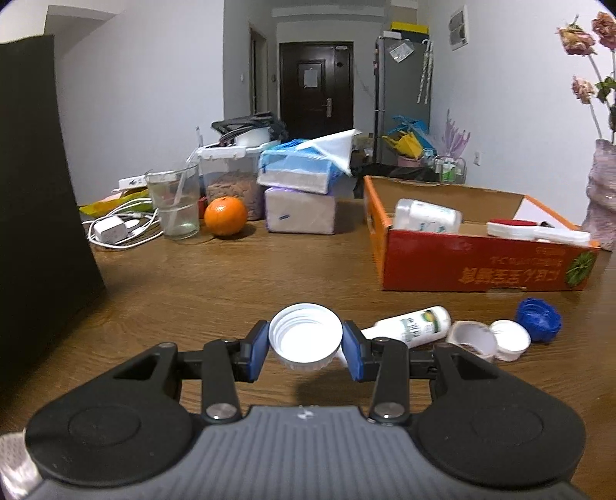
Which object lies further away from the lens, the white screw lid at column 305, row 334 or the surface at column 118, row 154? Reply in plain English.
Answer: The surface at column 118, row 154, I'd say.
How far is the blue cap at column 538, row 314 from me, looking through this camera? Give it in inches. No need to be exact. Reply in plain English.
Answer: Depth: 9 in.
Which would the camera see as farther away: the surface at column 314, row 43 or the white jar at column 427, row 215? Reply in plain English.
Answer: The surface at column 314, row 43, it's more distant.
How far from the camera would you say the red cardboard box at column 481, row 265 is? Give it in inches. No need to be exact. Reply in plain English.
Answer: Roughly 10 in.
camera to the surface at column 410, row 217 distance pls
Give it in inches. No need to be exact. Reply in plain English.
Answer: Approximately 13 in.
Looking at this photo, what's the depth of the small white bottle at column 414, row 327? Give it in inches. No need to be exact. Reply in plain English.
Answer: Approximately 8 in.
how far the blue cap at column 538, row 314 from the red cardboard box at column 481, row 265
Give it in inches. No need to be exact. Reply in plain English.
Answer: It's about 3 in.
